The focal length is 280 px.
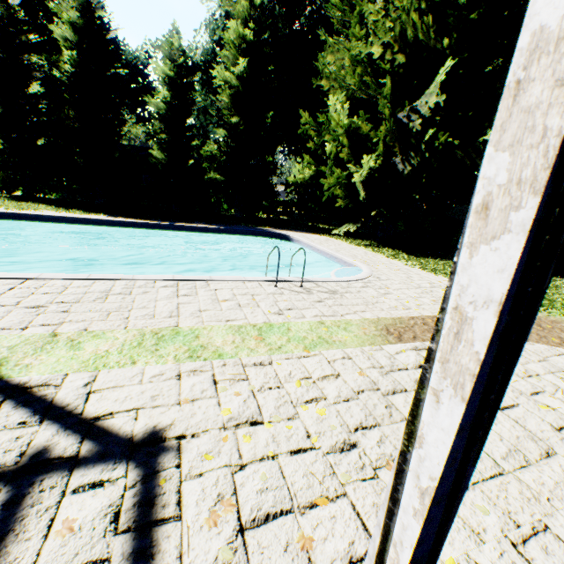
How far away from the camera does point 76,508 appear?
1.84m

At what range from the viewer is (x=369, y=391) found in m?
3.37

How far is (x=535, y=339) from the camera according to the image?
219 inches

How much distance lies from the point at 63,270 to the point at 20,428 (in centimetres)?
1445

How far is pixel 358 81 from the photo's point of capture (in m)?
16.6

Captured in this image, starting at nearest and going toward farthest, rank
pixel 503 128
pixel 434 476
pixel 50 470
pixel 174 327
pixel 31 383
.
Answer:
pixel 503 128, pixel 434 476, pixel 50 470, pixel 31 383, pixel 174 327

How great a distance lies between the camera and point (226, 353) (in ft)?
12.5

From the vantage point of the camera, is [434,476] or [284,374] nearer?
[434,476]

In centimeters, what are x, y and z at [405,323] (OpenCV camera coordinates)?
(244, 83, 557)

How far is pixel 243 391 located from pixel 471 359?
107 inches

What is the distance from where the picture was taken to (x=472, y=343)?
0.76 meters

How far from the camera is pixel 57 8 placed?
16.9 m

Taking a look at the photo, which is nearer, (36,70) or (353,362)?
(353,362)

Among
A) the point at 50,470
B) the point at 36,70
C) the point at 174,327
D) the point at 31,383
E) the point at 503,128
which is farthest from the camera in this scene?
the point at 36,70

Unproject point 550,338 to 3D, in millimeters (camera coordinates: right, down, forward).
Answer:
(5419, 1148, 5695)

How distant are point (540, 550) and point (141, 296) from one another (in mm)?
5797

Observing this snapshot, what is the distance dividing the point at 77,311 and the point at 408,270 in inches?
406

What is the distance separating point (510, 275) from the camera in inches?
26.6

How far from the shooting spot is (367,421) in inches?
114

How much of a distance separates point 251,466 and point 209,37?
1379 inches

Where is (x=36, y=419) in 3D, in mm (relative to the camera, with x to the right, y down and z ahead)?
(-2135, 1200, 2453)

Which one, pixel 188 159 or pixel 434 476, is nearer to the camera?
pixel 434 476

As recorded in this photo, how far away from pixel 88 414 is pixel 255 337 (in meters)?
2.22
